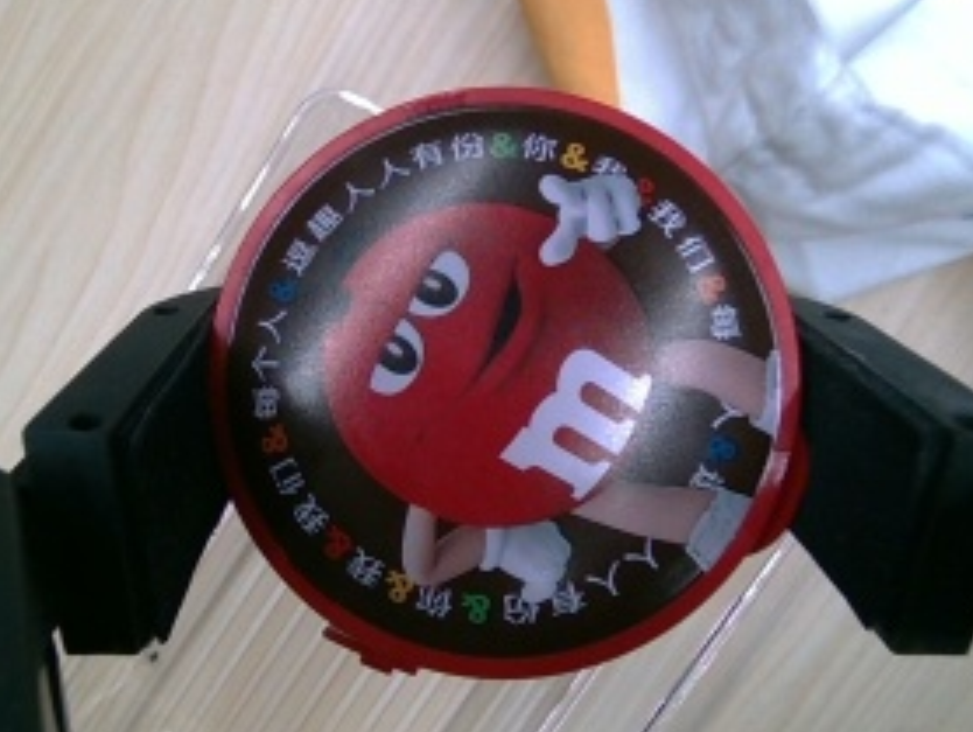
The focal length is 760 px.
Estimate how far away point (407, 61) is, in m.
0.269
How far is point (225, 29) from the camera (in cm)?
28.1
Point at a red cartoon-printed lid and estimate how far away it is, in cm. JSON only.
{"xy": [509, 373], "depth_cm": 8.0}
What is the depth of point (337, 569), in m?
0.081
